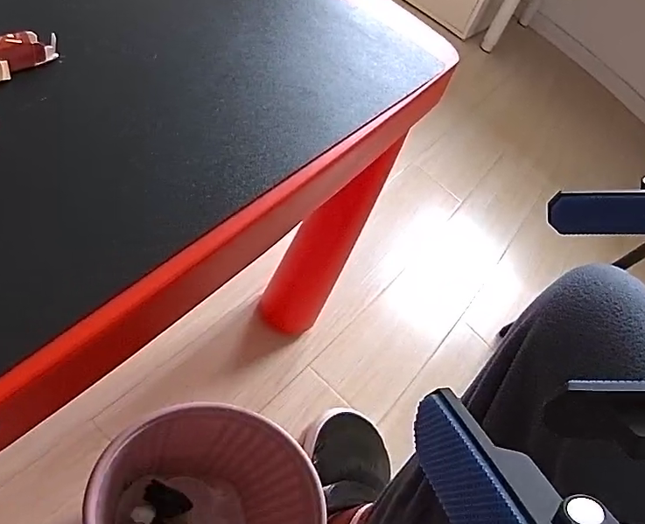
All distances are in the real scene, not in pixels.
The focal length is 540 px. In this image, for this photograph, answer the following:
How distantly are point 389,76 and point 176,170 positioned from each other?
0.189m

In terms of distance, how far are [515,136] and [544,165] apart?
10.7cm

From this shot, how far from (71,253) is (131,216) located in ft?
0.112

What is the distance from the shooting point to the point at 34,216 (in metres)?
0.215

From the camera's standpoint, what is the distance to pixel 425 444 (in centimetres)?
11.0

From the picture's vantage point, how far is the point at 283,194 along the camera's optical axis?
27.1 cm

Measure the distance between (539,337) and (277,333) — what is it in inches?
19.50

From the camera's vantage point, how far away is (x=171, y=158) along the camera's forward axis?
0.261 metres

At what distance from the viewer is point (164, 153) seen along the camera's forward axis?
261 mm

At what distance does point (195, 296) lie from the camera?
253 mm

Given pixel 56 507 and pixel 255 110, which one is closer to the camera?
pixel 255 110

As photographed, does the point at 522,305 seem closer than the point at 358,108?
No

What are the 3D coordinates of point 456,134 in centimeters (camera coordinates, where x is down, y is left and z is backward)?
(-29.5, -32.5, -122.7)

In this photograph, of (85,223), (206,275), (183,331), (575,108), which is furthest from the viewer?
(575,108)

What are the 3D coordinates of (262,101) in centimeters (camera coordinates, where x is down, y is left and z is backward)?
(-9.6, 3.3, -31.0)

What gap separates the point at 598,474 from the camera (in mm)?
249

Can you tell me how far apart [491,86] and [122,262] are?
1.446 m

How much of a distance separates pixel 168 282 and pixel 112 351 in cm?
3.9

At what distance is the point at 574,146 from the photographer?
1.433m

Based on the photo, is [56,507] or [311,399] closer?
[56,507]

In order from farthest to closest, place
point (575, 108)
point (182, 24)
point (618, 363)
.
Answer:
1. point (575, 108)
2. point (182, 24)
3. point (618, 363)

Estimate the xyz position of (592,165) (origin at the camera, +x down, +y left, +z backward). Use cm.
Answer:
(-26.6, -80.0, -141.1)

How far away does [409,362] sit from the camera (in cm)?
82.2
